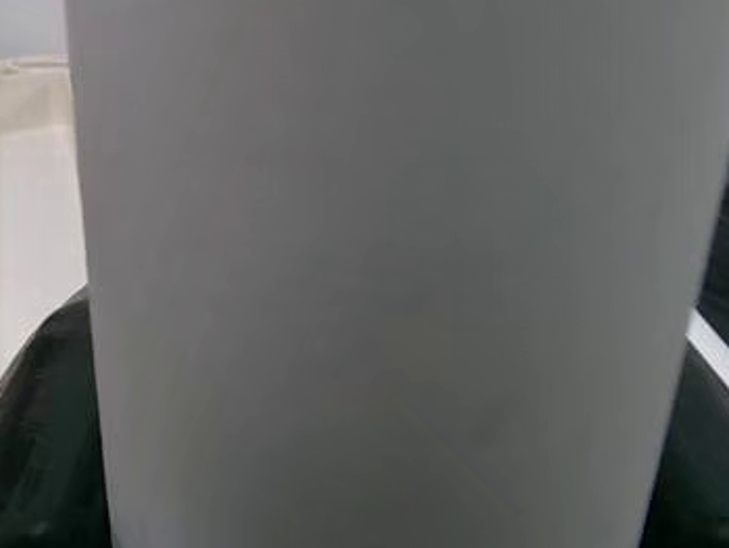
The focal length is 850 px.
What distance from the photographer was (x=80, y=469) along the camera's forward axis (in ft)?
0.20

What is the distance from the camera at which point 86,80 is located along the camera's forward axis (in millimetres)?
54

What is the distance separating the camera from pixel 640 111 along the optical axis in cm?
5.0

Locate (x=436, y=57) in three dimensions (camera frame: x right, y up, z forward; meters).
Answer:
(0.004, 0.012, 0.047)

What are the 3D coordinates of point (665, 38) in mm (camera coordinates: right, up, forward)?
(17, 13, 49)

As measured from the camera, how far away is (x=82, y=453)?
61mm

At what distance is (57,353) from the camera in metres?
0.07

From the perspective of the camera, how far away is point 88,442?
0.202 ft

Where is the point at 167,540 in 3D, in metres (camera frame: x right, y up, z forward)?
(-0.013, -0.018, 0.056)

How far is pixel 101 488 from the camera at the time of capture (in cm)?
5.9

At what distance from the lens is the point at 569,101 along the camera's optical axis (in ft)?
0.16

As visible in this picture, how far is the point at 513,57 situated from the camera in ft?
0.15
